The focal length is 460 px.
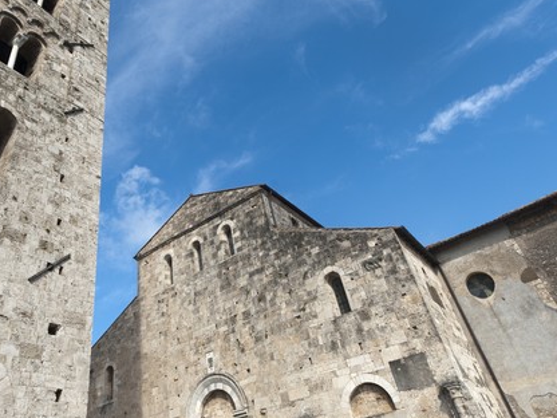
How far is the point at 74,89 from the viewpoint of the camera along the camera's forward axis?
10488 millimetres

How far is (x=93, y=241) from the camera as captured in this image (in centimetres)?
900

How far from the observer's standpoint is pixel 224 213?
16.6 metres

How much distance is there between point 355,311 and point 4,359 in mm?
8672

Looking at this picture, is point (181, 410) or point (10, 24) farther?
point (181, 410)

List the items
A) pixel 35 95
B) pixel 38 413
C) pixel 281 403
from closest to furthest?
pixel 38 413 < pixel 35 95 < pixel 281 403

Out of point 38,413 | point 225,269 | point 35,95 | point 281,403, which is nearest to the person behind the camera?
point 38,413

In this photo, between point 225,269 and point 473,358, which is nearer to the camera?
point 473,358

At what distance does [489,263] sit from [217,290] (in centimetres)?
839

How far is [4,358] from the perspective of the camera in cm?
668

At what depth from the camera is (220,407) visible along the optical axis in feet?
47.0

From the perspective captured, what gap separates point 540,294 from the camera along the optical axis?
1424cm

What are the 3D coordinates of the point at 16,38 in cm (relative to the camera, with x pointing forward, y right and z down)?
(989, -620, -403)

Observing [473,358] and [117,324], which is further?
[117,324]

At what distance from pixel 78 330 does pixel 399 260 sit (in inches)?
320

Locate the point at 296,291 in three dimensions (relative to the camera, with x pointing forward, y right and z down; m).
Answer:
(14.07, 0.42, 2.33)

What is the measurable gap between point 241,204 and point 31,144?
8482mm

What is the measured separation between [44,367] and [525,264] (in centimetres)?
1305

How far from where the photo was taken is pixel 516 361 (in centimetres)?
1407

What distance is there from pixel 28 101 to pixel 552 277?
46.9ft

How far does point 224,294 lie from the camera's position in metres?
15.5

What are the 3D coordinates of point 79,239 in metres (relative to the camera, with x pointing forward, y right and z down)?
(8.74, -3.91, 0.58)

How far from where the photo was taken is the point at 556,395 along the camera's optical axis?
13334mm
